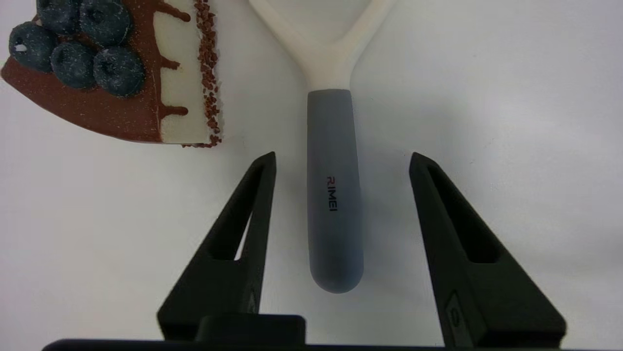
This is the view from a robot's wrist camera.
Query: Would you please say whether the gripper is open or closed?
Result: The gripper is open.
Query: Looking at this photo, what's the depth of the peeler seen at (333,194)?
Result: 5.2 inches
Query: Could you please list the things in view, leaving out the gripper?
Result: Y-shaped utensil with a grey handle, chocolate cake slice with dark berries, white surface
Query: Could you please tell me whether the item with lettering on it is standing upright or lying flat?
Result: Lying flat
